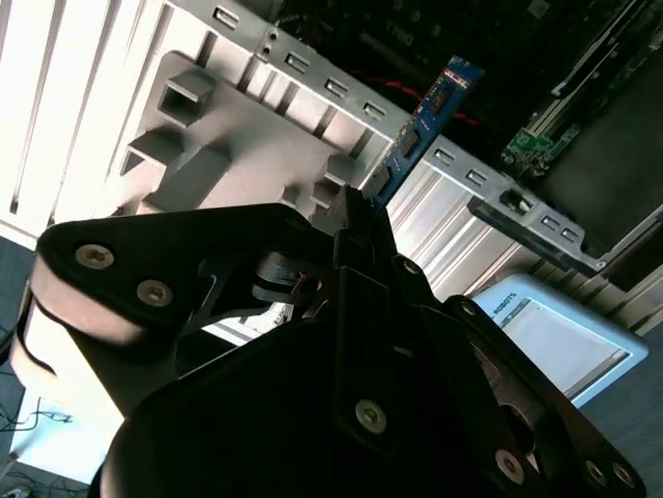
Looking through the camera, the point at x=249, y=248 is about 102 mm away.
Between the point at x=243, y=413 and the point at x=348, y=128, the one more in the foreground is the point at x=243, y=413.
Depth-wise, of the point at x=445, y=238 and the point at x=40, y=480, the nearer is the point at x=445, y=238.
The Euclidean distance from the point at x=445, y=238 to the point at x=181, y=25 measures 318 mm.
